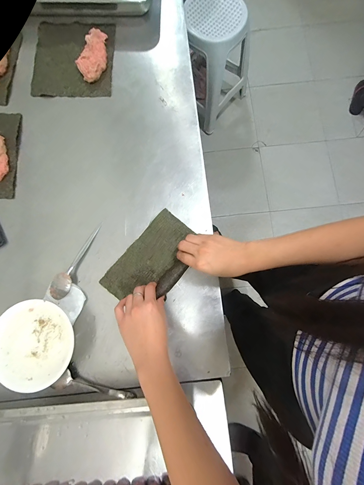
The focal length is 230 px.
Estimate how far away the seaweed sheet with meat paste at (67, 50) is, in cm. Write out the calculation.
Endpoints: (34, 58), (113, 58)
True span ~ 17.7 cm
Apparent span = 113 - 34 = 79 px
Depth = focal length * true span / apparent span = 230 * 17.7 / 79 = 51.5 cm
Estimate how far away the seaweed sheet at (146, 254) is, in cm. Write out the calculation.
Endpoints: (185, 224), (118, 300)
True span ~ 19.3 cm
Apparent span = sqrt((185 - 118)**2 + (300 - 224)**2) = 101 px
Depth = focal length * true span / apparent span = 230 * 19.3 / 101 = 44.0 cm
